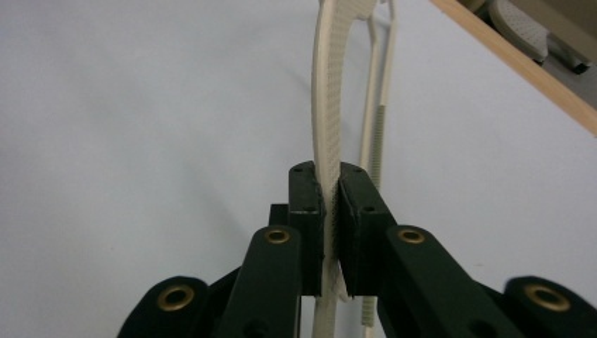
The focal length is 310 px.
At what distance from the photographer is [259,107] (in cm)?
21.4

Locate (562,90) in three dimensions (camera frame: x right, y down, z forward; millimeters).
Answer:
(315, -93, 362)

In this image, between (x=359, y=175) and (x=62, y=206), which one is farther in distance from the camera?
(x=62, y=206)

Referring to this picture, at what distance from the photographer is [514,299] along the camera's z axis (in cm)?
5.7

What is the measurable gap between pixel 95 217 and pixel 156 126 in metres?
0.06

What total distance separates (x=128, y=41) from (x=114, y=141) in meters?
0.09

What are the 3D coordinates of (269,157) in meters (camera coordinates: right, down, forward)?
(-0.018, -0.007, 0.196)

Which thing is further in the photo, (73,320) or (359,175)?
(73,320)

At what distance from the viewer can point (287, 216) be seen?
0.09 meters

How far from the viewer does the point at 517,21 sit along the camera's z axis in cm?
149.4

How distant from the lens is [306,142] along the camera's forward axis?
0.681 feet

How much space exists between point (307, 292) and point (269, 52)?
8.23 inches

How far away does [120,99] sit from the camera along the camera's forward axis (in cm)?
19.1

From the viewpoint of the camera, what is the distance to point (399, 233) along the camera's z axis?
7.1 centimetres

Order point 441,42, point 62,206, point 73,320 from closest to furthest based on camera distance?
point 73,320 < point 62,206 < point 441,42

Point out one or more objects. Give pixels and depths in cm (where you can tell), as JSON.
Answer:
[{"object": "white sheet", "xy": [141, 106], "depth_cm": 19.2}, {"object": "cream hanger", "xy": [327, 99]}]

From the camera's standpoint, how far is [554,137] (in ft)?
0.92

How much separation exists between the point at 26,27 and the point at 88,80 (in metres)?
0.06
